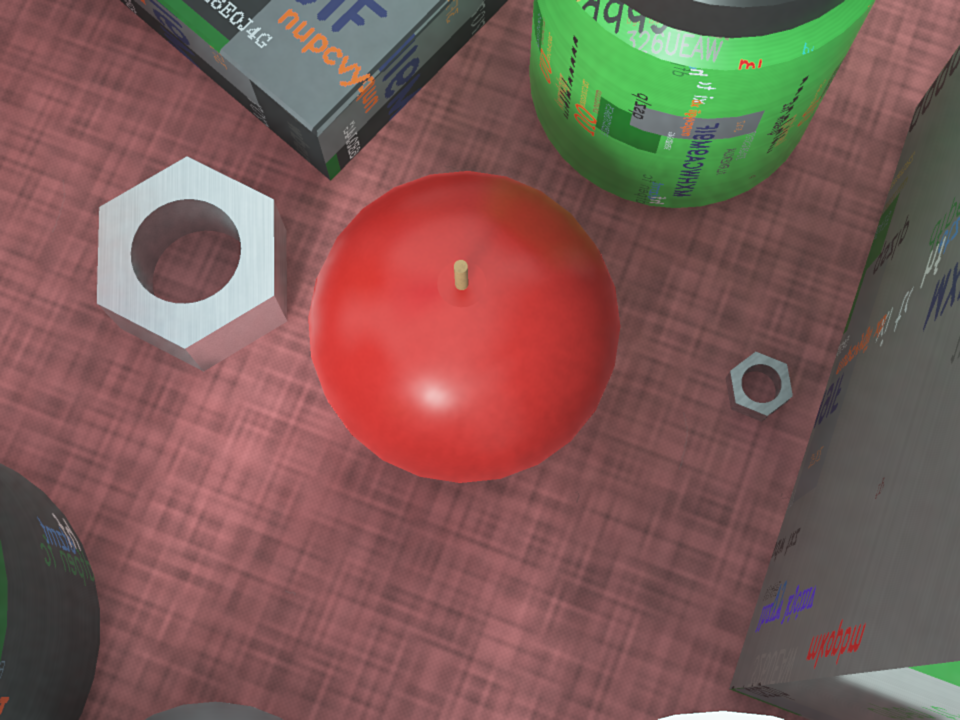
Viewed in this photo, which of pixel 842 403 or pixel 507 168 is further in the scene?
pixel 507 168

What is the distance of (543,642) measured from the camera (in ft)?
0.980

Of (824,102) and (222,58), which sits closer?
(222,58)

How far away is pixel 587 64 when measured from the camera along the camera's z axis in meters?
0.270

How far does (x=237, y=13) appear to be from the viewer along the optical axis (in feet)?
1.009

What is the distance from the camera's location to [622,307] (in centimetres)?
31.8

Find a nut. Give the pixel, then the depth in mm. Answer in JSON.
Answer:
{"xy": [772, 372], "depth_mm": 309}

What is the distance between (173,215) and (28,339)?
0.148 feet

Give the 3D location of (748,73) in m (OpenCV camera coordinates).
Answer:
(0.049, -0.053, 0.252)

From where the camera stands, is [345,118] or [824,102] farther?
[824,102]

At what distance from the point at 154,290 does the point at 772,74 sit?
0.492 ft

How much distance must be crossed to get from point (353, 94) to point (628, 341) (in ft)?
0.274

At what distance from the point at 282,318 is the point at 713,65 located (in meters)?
0.117

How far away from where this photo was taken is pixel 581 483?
0.308m

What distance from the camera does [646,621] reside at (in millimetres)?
300

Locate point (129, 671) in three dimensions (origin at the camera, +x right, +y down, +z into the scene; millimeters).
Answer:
(-76, 68, 298)

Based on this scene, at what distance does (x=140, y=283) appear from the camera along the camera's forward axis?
0.980 ft

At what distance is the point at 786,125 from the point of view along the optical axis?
0.941 ft
